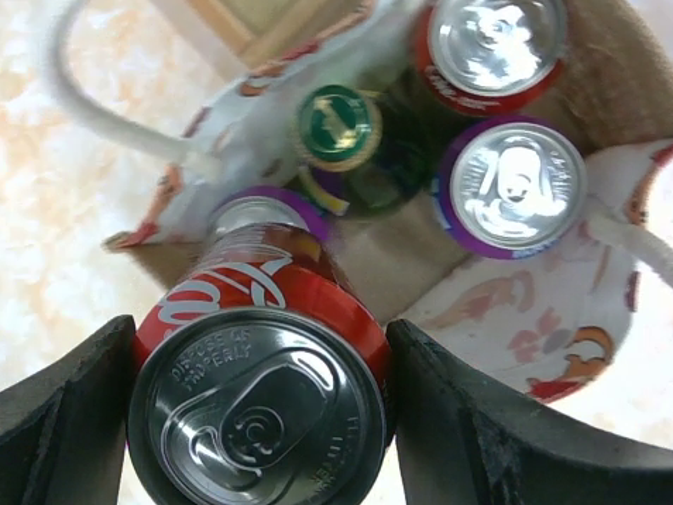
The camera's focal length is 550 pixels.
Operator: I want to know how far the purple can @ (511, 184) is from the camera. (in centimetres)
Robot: Approximately 23.4 cm
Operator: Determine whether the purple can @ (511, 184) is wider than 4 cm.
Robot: Yes
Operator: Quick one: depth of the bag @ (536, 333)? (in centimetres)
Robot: Approximately 25.6 cm
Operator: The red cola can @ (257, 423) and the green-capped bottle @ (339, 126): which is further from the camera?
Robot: The green-capped bottle
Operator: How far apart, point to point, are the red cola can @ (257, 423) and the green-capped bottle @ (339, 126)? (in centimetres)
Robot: Approximately 10.4 cm
